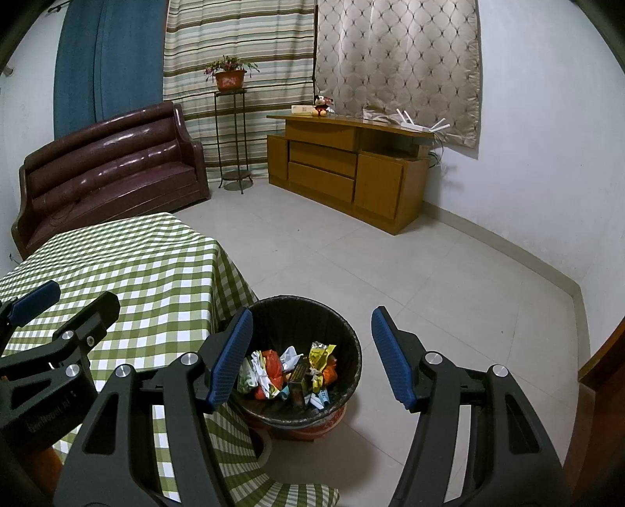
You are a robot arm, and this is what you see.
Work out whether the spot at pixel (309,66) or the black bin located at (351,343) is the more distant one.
The spot at pixel (309,66).
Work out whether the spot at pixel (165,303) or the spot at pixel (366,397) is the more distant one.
The spot at pixel (366,397).
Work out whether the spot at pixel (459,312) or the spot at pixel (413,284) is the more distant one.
The spot at pixel (413,284).
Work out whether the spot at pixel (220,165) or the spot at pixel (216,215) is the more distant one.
The spot at pixel (220,165).
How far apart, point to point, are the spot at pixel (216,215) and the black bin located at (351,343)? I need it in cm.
143.9 centimeters.
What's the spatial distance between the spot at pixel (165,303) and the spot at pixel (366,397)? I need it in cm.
62.5 centimeters.
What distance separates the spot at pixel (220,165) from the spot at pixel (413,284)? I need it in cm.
177.0 centimeters.
